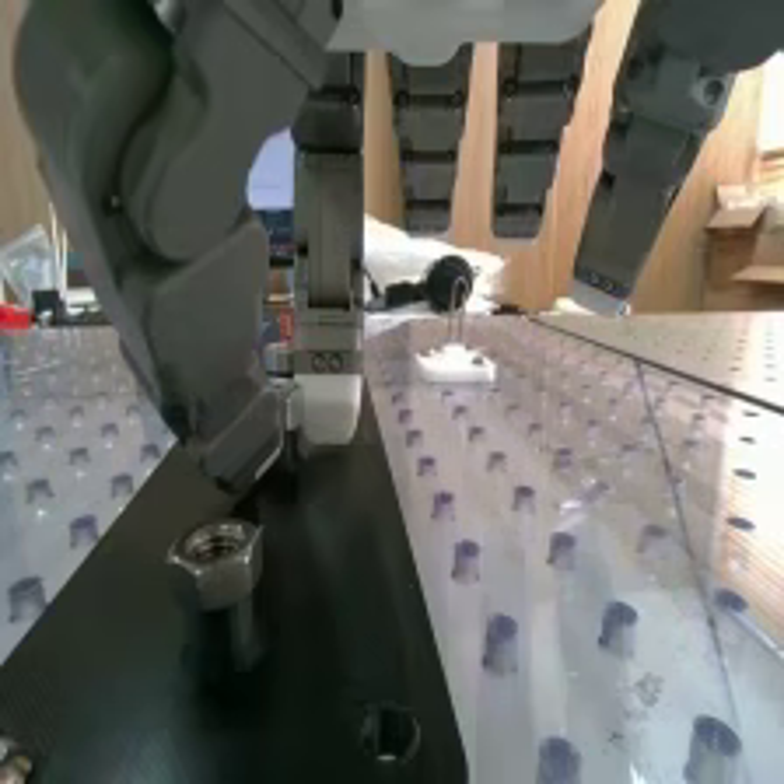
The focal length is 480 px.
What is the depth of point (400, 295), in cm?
111.3
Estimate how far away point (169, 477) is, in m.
0.135
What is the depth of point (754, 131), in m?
2.864
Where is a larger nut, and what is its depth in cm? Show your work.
Location: (215, 568)
Edges: (169, 565), (260, 565)
Size in the image = 260 − 169 = 91 px
Physical size ≈ 1.3 cm
Depth = focal length × physical size ÷ size in the image = 480 × 1.3 ÷ 91 = 6.9 cm
